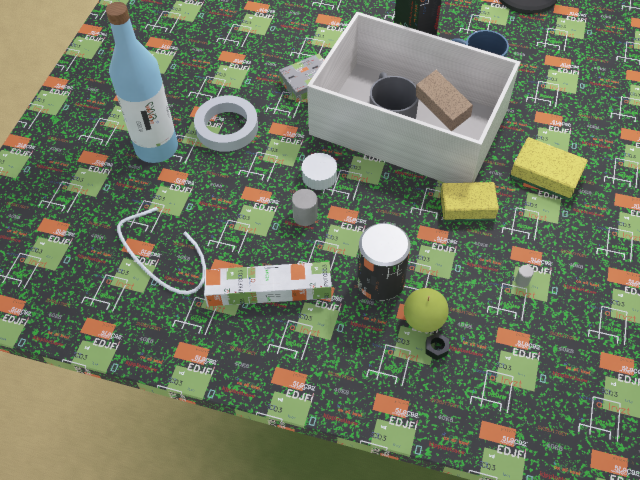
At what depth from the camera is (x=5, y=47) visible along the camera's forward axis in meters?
2.566

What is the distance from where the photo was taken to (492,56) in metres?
1.295

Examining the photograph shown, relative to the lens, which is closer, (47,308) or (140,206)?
(47,308)

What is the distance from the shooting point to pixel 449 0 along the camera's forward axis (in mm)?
1553

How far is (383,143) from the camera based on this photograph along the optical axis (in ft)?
4.228

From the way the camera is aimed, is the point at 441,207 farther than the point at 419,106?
No

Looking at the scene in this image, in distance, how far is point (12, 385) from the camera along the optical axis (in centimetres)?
189.7

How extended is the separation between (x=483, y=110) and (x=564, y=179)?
21.5 cm

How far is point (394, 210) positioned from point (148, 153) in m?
0.429

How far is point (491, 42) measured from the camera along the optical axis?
1388mm

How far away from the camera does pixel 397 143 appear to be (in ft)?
4.175

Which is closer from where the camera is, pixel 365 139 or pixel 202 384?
pixel 202 384

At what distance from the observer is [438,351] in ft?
3.630

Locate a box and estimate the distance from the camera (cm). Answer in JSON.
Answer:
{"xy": [267, 284], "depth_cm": 115.1}

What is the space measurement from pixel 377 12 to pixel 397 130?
0.401m

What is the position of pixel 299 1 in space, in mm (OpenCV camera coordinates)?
(-42, -484, 1557)

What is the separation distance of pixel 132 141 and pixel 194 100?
0.162 metres

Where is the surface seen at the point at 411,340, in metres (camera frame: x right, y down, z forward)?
(0.135, 0.149, 1.136)
